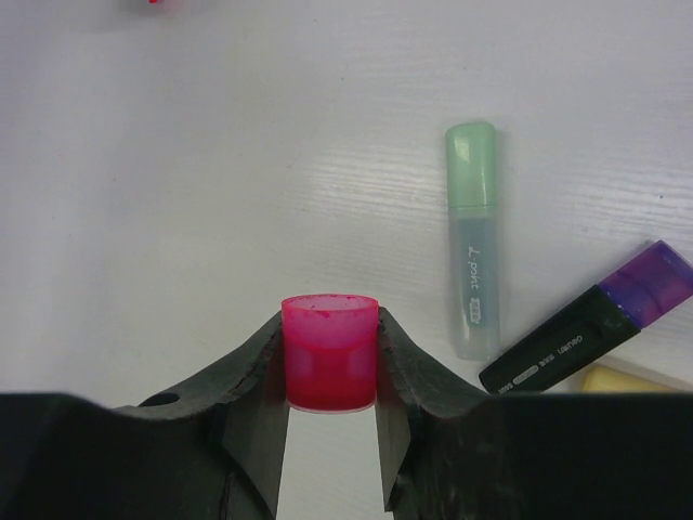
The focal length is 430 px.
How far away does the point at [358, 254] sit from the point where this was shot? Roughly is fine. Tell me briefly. 246 millimeters from the camera.
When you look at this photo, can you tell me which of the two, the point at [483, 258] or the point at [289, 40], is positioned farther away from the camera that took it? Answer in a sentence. The point at [289, 40] is further away.
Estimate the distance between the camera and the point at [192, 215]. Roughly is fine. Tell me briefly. Approximately 289 millimeters.
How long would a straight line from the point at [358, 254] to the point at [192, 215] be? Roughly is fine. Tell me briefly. Roughly 122 millimeters.
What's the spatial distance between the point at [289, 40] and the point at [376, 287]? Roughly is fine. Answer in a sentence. It comes to 153 millimeters.
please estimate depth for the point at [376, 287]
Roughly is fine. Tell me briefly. Looks like 244 millimeters.
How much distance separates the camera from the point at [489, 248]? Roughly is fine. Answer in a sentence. I'd say 210 millimeters.
